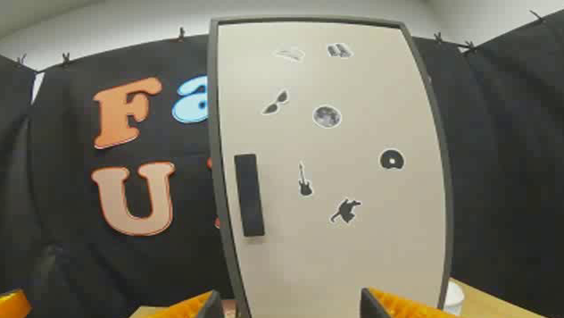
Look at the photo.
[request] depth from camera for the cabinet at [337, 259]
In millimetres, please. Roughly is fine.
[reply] 432
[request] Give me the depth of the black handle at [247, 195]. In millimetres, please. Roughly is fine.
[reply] 420
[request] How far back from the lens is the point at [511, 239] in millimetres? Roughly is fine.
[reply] 925
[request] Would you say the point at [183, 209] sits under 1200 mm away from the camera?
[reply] yes
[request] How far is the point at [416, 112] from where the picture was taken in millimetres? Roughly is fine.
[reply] 468
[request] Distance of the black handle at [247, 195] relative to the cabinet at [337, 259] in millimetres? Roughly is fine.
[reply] 190
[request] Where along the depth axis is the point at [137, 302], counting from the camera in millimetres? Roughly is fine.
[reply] 862
